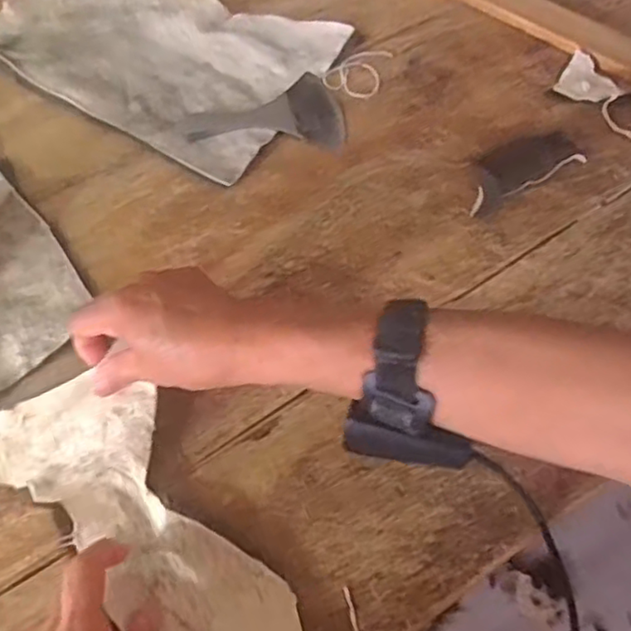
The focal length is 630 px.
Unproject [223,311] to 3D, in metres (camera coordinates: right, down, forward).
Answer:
(-0.051, -0.004, 0.346)

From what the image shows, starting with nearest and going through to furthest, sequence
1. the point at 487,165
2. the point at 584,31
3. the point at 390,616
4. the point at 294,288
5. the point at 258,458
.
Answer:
1. the point at 390,616
2. the point at 258,458
3. the point at 294,288
4. the point at 487,165
5. the point at 584,31

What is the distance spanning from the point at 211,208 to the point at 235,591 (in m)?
0.282

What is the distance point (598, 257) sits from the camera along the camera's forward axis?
1.659ft

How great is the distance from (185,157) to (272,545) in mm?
316

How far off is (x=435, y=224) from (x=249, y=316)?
0.224 metres

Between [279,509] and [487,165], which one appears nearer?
[279,509]

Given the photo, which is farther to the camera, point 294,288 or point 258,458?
point 294,288

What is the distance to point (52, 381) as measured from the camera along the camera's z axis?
0.410 meters

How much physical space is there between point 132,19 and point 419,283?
1.311ft

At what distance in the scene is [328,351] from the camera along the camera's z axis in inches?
12.78

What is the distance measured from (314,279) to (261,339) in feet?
0.491

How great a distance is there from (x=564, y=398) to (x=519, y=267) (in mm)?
232

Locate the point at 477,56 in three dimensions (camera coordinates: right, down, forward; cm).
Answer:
(15.5, -25.2, 60.7)

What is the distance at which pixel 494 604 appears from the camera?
4.355 ft

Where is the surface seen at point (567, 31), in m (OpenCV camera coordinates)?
(0.248, -0.283, 0.626)

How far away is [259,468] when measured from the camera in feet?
1.355

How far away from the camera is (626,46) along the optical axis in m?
0.611

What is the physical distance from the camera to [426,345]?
0.310m

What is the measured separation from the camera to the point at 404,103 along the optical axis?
575 millimetres

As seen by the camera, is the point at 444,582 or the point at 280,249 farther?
the point at 280,249

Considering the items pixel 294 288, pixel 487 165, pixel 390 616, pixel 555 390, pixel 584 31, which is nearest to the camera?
pixel 555 390

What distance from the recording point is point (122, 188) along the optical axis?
51.2 cm
